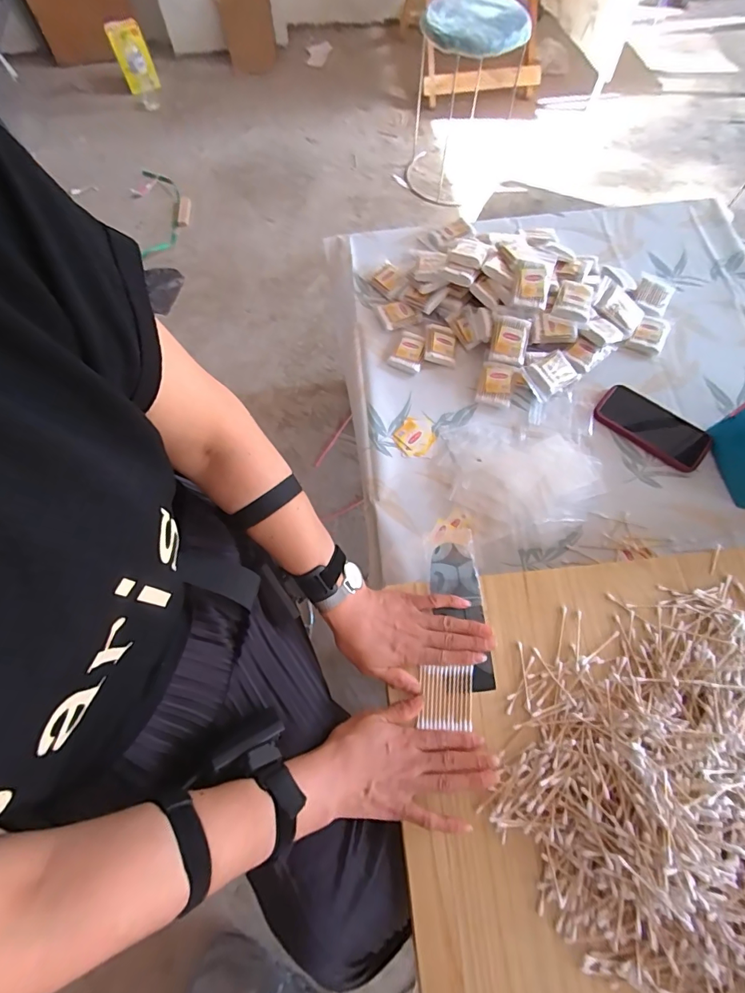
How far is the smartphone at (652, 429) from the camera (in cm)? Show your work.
Edge pixels: (600, 399), (704, 458)
Physical span across the line of sight ≈ 19.1 cm
Span in the image = sqrt((704 - 600)^2 + (458 - 399)^2) = 120 px
Focal length ≈ 430 px
Depth = focal length * physical span / span in the image = 430 * 19.1 / 120 = 68.4 cm
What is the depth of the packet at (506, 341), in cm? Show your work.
Edge pixels: (513, 316), (505, 363)
Physical span across the line of sight ≈ 8.0 cm
Span in the image = sqrt((513 - 505)^2 + (363 - 316)^2) = 48 px
Depth = focal length * physical span / span in the image = 430 * 8.0 / 48 = 71.7 cm
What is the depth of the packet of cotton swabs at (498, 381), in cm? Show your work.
Edge pixels: (500, 362), (490, 406)
Physical span across the line of sight ≈ 7.4 cm
Span in the image = sqrt((500 - 490)^2 + (406 - 362)^2) = 45 px
Depth = focal length * physical span / span in the image = 430 * 7.4 / 45 = 70.7 cm
